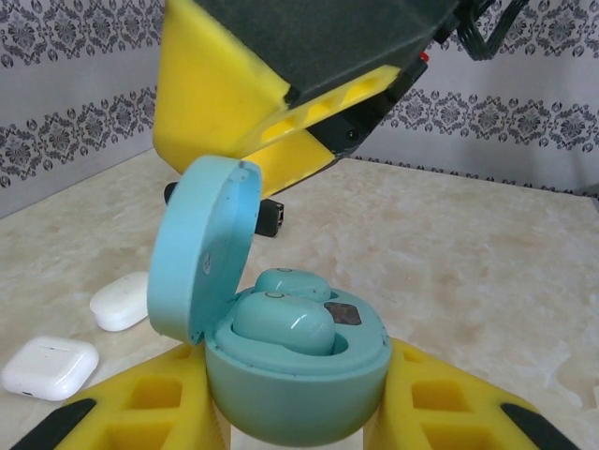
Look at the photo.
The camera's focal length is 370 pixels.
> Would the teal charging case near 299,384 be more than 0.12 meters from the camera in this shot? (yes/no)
no
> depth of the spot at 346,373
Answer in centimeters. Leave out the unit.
6.3
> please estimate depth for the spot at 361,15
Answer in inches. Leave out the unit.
3.0
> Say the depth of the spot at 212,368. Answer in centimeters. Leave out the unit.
6.9
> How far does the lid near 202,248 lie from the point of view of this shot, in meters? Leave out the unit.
0.063
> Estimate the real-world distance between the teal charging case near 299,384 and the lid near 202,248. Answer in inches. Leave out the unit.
1.1
